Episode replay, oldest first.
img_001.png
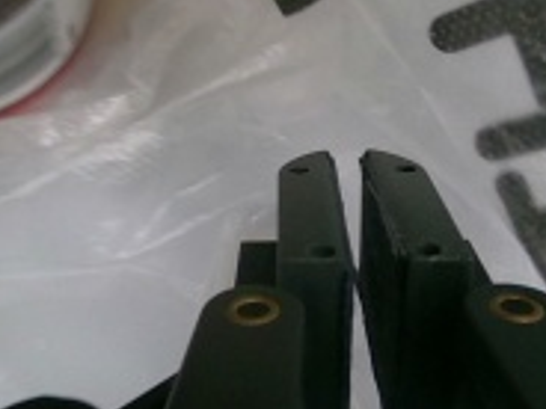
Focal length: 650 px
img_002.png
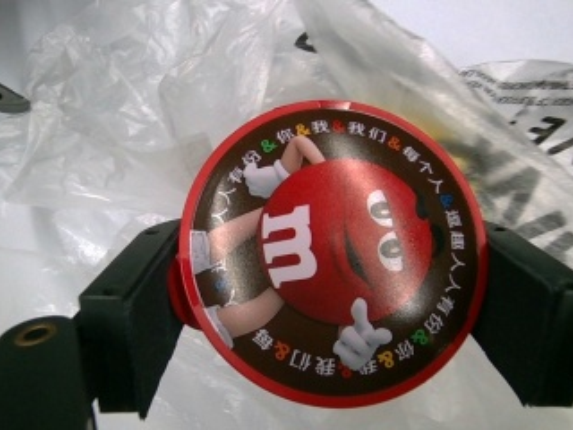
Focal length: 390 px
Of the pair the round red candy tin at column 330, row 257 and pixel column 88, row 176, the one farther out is pixel column 88, row 176.
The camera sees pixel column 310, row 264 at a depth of 0.082m.
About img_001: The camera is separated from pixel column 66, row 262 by 0.135m.
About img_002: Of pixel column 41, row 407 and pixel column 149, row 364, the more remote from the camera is pixel column 149, row 364.
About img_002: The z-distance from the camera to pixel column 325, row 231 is 0.083m.
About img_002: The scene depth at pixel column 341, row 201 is 0.084m.
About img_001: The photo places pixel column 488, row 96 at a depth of 0.167m.
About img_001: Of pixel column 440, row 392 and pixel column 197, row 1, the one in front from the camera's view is pixel column 440, row 392.
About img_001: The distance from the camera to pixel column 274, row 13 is 0.151m.
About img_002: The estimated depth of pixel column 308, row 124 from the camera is 0.086m.
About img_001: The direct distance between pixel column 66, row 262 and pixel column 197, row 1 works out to 0.065m.
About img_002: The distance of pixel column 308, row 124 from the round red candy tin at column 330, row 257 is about 0.029m.
